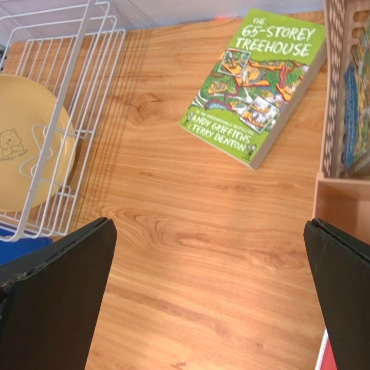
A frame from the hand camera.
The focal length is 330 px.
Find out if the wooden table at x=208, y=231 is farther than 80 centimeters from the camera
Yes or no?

no

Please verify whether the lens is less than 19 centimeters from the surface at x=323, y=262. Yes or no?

yes

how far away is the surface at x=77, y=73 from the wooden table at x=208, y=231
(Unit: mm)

Somewhere around 422 millimeters.

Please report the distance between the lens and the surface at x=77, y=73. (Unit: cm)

It's about 65.2 centimeters away.

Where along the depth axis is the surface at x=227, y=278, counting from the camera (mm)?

About 417 millimeters.

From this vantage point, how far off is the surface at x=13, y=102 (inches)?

Roughly 20.2 inches.

